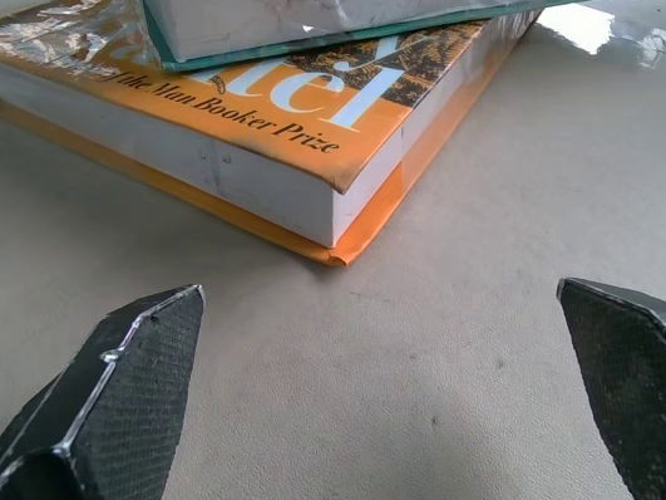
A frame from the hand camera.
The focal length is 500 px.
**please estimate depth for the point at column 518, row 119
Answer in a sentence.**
From the lens, the point at column 518, row 119 is about 0.20 m away.

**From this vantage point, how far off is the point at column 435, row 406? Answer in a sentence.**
Measured from the camera, the point at column 435, row 406 is 0.12 m away.

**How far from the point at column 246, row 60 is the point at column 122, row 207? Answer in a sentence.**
The distance of the point at column 122, row 207 from the point at column 246, row 60 is about 0.06 m.

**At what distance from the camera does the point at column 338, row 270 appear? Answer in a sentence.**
The depth at the point at column 338, row 270 is 0.14 m.

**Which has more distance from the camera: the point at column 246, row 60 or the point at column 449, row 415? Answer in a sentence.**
Seen from the camera, of the point at column 449, row 415 and the point at column 246, row 60 the further one is the point at column 246, row 60.

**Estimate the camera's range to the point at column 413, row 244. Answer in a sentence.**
The image puts the point at column 413, row 244 at a depth of 0.15 m.

